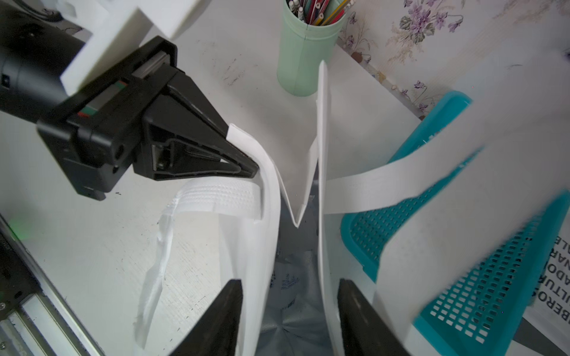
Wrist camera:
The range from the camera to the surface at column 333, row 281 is 14.1 inches.
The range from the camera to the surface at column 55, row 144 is 3.6 inches.
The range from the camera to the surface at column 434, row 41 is 15.7 inches.
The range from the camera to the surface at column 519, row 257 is 12.5 inches.
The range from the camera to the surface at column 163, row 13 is 3.0 inches.
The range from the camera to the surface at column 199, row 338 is 2.5 inches.
